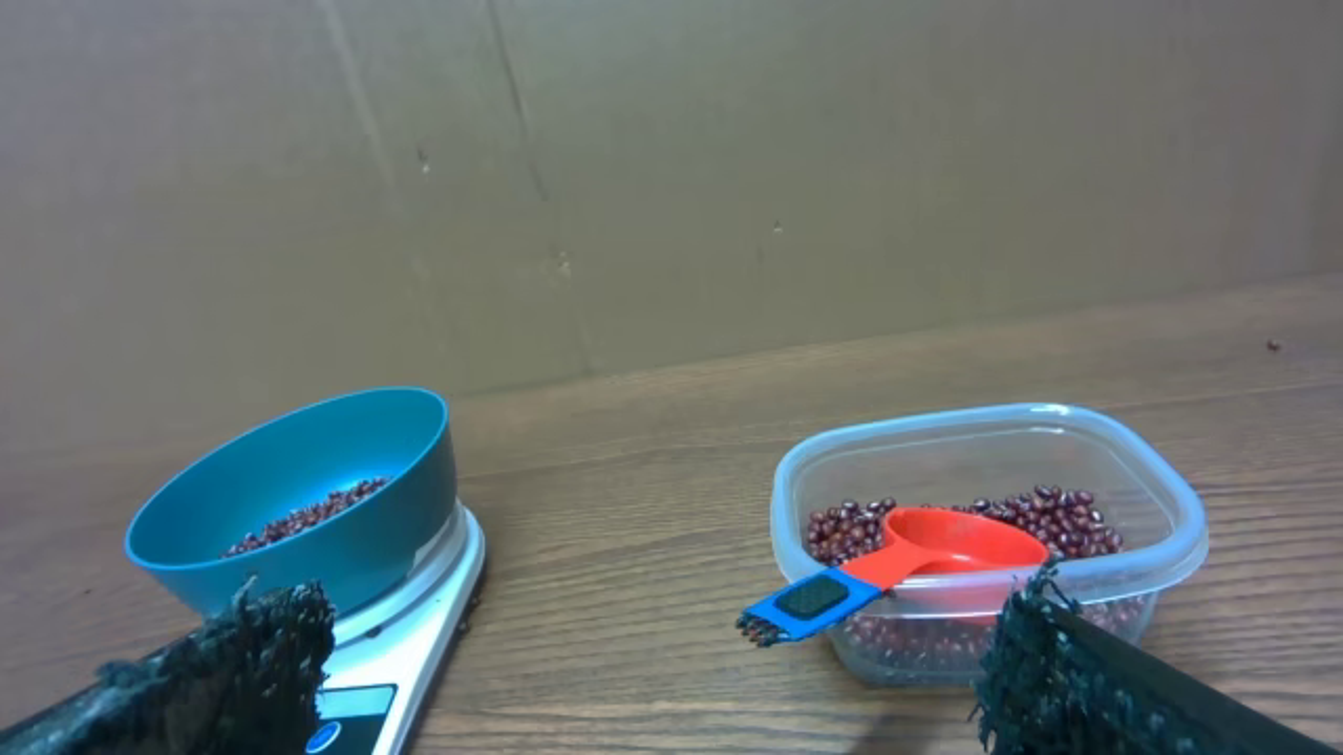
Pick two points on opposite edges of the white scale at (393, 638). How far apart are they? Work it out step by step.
True size ≈ 5.1 cm
Opposite edges: (355, 612), (443, 657)
Size in pixels = √((443 − 355)² + (657 − 612)²) = 99 px
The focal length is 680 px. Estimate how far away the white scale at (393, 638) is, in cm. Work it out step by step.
Depth = focal length × true size / size in pixels = 680 × 5.1 / 99 = 35.0 cm
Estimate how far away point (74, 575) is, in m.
0.521
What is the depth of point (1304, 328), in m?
0.477
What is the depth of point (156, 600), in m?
0.467
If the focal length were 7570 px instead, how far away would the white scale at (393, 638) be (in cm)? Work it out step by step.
Depth = focal length × true size / size in pixels = 7570 × 5.1 / 99 = 390.0 cm
